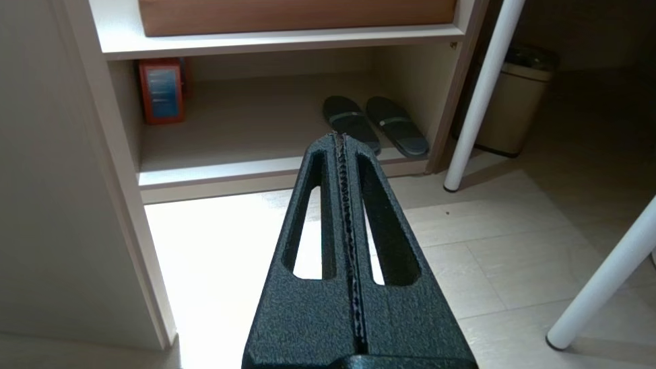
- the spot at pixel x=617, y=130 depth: 1.5 m
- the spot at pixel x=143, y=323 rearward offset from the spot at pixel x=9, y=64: 0.3 m
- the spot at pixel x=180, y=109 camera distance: 1.3 m
